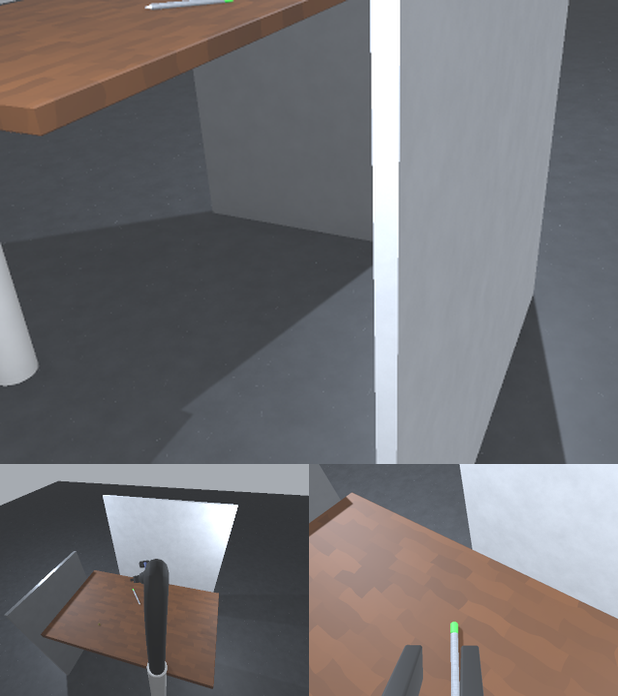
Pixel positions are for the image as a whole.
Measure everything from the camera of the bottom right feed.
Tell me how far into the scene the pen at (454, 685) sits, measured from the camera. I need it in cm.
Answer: 28.3 cm
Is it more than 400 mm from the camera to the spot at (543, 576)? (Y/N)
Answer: Y
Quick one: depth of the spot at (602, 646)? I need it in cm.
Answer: 29.5 cm
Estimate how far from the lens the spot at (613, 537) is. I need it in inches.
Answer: 25.2 in
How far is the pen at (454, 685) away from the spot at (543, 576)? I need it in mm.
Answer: 715 mm
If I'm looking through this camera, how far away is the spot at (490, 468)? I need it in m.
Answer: 0.718 m
